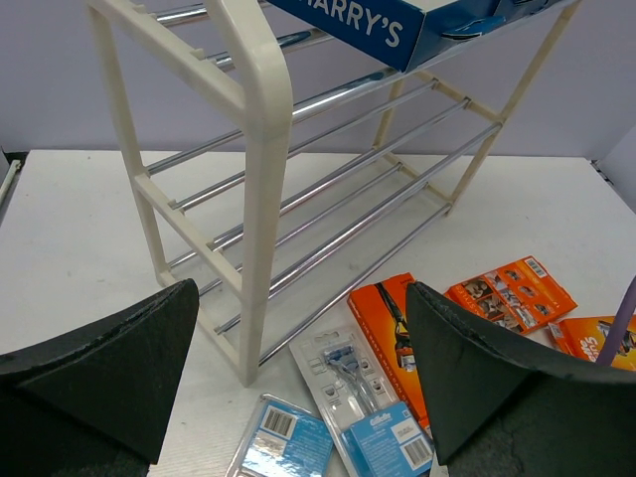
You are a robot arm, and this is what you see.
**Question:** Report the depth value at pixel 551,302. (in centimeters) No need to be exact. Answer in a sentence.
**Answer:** The distance between the lens and pixel 551,302 is 56 centimeters.

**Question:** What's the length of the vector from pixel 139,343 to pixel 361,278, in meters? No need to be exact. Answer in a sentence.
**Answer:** The real-world distance between pixel 139,343 and pixel 361,278 is approximately 0.46 meters.

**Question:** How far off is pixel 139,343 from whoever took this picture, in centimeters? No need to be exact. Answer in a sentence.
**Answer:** The depth of pixel 139,343 is 10 centimeters.

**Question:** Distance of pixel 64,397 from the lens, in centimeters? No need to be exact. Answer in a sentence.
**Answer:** The camera is separated from pixel 64,397 by 7 centimeters.

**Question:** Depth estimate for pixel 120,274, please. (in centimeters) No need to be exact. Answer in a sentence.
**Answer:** The distance between the lens and pixel 120,274 is 51 centimeters.

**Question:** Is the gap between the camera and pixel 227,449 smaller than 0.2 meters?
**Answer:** No

